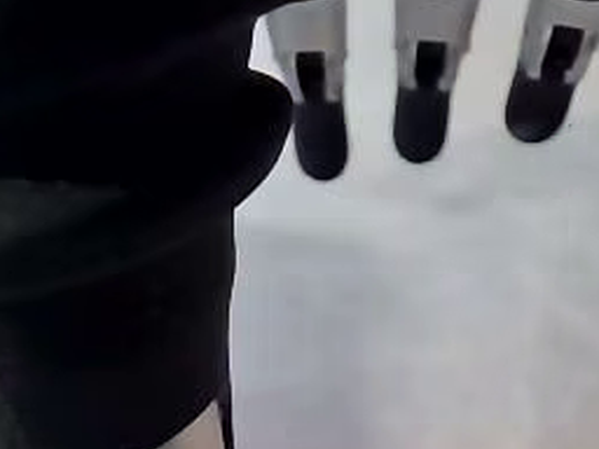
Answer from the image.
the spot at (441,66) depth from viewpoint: 6 in
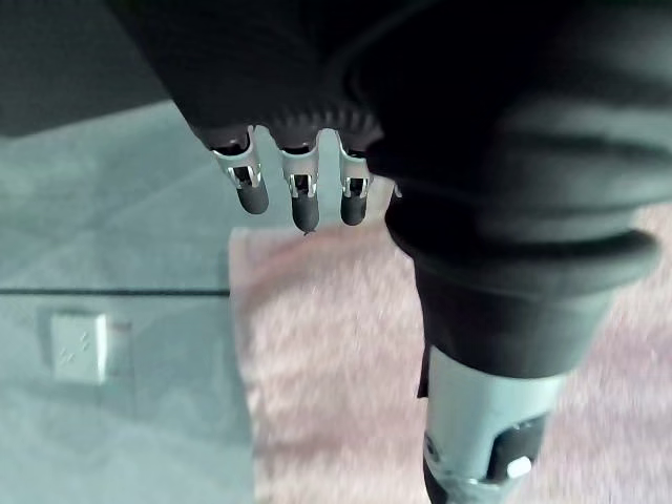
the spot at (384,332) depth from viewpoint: 11 in
